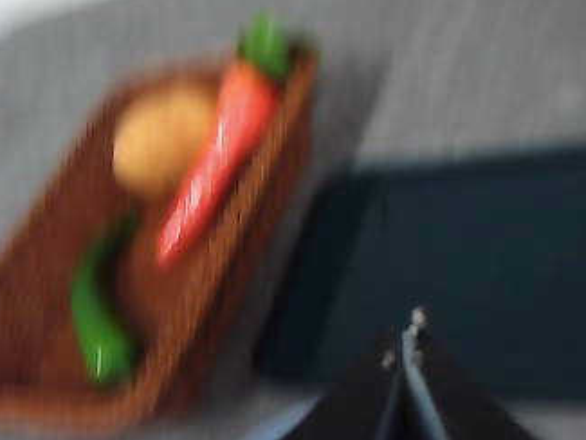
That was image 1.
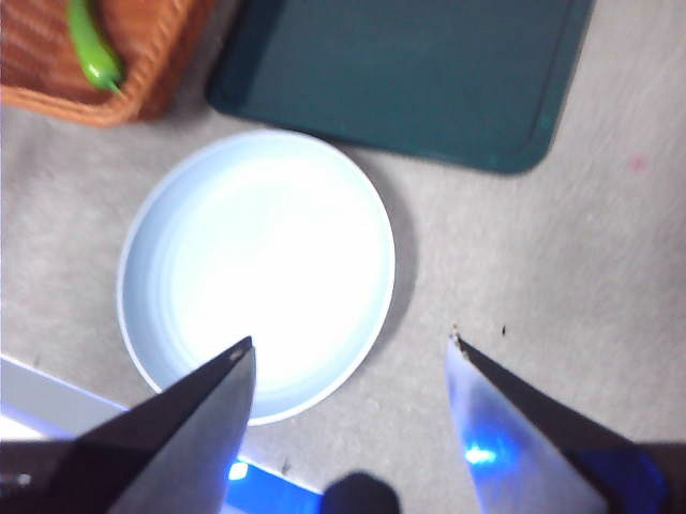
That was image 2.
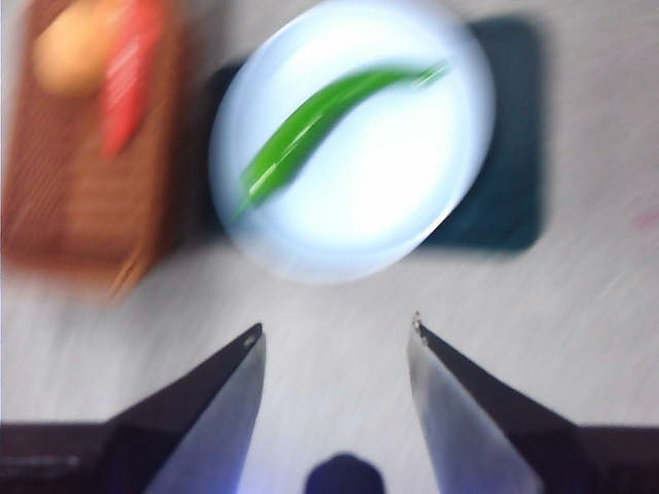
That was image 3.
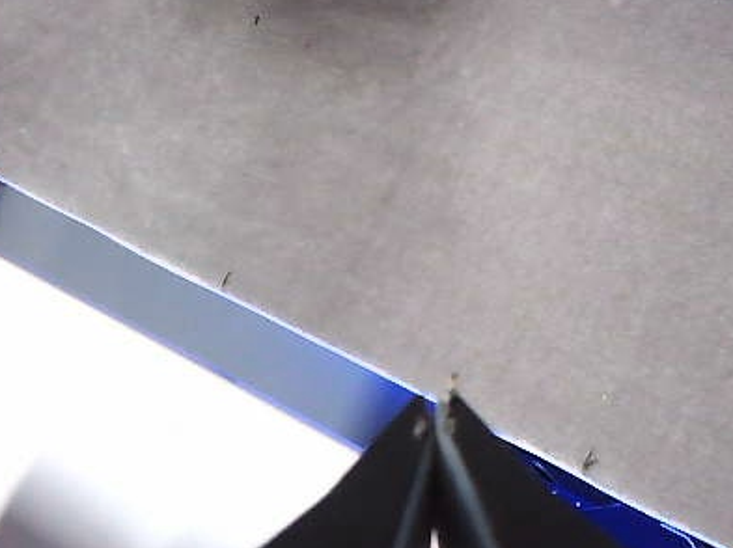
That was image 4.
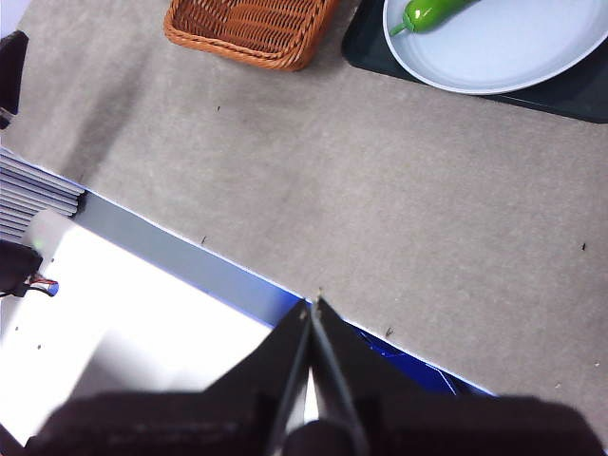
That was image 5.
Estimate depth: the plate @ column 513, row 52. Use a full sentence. The depth of the plate @ column 513, row 52 is 374 mm.
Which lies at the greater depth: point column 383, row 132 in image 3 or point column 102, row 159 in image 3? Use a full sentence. Given point column 383, row 132 in image 3 and point column 102, row 159 in image 3, the farther one from the lens is point column 102, row 159 in image 3.
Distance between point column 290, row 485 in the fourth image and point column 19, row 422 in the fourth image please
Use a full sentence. The Euclidean distance from point column 290, row 485 in the fourth image to point column 19, row 422 in the fourth image measures 182 mm.
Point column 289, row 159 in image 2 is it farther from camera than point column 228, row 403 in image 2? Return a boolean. true
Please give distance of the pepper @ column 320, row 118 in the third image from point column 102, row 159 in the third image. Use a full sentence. The 3D distance between the pepper @ column 320, row 118 in the third image and point column 102, row 159 in the third image comes to 248 mm.
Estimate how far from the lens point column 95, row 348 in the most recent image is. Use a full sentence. Point column 95, row 348 in the most recent image sits 477 mm from the camera.
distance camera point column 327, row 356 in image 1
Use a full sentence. Measured from the camera, point column 327, row 356 in image 1 is 444 mm away.
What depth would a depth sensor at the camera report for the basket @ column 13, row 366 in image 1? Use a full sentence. The range from the camera to the basket @ column 13, row 366 in image 1 is 551 mm.
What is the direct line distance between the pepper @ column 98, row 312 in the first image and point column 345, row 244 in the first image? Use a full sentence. Between the pepper @ column 98, row 312 in the first image and point column 345, row 244 in the first image, the distance is 157 mm.
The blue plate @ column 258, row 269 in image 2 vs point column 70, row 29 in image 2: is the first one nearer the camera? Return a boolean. true
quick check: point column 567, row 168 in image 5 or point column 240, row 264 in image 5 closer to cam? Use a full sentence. Out of point column 567, row 168 in image 5 and point column 240, row 264 in image 5, closest to the camera is point column 567, row 168 in image 5.
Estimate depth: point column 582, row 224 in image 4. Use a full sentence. The distance from the camera to point column 582, row 224 in image 4 comes out to 384 mm.
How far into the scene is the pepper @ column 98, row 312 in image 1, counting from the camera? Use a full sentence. The range from the camera to the pepper @ column 98, row 312 in image 1 is 521 mm.
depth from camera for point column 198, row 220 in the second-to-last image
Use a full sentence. The distance from the camera to point column 198, row 220 in the second-to-last image comes out to 488 mm.
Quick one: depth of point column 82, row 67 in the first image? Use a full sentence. The distance between the lens and point column 82, row 67 in the first image is 859 mm.
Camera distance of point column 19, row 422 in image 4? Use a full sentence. The range from the camera to point column 19, row 422 in image 4 is 509 mm.
